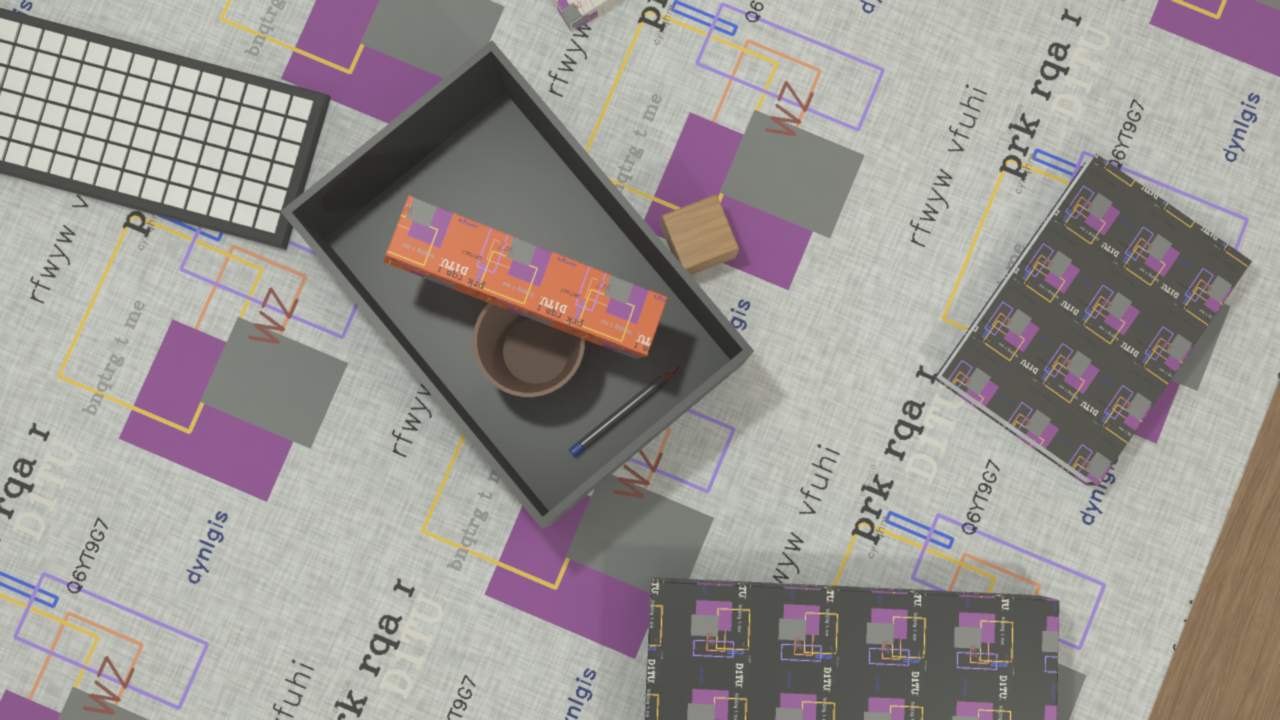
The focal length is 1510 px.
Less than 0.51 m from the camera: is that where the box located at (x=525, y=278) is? no
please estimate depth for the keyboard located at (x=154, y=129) 1.22 m
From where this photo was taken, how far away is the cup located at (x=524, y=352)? 1.21 m
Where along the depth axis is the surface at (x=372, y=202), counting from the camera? 1.22 m
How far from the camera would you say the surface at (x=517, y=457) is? 1.21 m
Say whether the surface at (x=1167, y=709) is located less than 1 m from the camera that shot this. no
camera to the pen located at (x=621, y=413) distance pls 1.20 m
